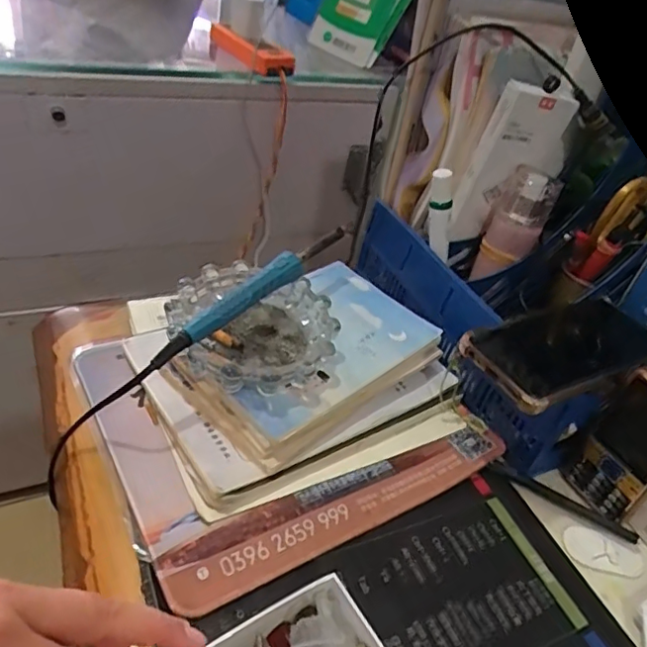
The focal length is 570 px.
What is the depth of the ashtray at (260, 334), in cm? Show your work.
Edge pixels: (167, 327), (340, 327)
True span ~ 14.0 cm
Span in pixels = 340 - 167 = 173 px
Distance from the camera = focal length * true span / span in pixels = 570 * 14.0 / 173 = 46.1 cm
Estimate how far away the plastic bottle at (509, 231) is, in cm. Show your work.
Edge pixels: (524, 166), (473, 281)
True span ~ 12.0 cm
Span in pixels = sqrt((524 - 473)**2 + (281 - 166)**2) = 126 px
Distance from the camera = focal length * true span / span in pixels = 570 * 12.0 / 126 = 54.3 cm
